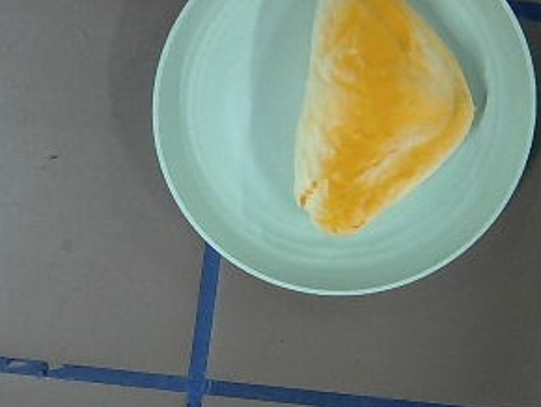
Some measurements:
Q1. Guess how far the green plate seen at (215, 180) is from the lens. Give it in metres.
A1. 0.471 m

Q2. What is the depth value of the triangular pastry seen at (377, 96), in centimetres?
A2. 42.0 cm

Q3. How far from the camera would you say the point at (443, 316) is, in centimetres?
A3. 50.8 cm

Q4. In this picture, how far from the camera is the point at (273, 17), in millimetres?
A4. 450 mm

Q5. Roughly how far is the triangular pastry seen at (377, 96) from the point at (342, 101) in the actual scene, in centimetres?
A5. 1.7 cm

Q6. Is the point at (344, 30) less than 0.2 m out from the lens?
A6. No

